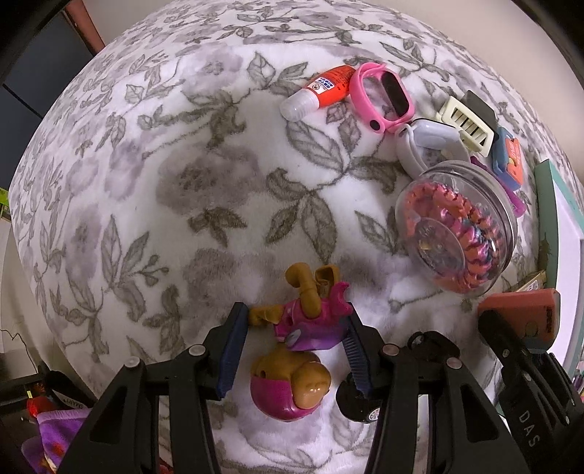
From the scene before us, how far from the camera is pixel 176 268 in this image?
12.9cm

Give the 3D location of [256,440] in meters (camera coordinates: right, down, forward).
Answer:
(-0.023, 0.128, 0.110)

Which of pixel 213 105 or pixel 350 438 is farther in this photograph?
pixel 213 105

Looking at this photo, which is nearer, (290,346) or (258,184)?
(290,346)

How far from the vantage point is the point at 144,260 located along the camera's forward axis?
0.425 ft

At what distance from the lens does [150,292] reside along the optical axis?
0.127 meters

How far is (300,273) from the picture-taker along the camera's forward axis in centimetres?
9.9

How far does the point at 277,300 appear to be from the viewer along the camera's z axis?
125 millimetres

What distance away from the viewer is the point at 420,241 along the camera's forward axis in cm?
10.4

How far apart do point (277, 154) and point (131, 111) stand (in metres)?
0.172

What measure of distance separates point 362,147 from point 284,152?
0.178 feet

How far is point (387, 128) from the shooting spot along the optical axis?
13.6 cm

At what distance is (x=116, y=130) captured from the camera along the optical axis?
14.9 cm

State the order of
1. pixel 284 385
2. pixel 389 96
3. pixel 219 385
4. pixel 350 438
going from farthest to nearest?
pixel 389 96
pixel 350 438
pixel 284 385
pixel 219 385

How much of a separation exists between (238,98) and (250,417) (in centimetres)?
23.3

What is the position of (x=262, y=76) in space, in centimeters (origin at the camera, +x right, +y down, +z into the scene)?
(-2.5, -15.1, 15.1)

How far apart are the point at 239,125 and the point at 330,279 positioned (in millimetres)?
126

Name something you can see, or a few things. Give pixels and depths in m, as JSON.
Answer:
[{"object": "floral blanket", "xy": [204, 190], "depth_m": 0.136}, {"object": "pink outfit", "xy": [303, 321], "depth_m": 0.091}, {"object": "pink watch", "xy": [380, 98], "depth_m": 0.147}, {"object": "glue tube", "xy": [321, 91], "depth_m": 0.128}, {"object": "black toy car", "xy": [360, 405], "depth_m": 0.092}]
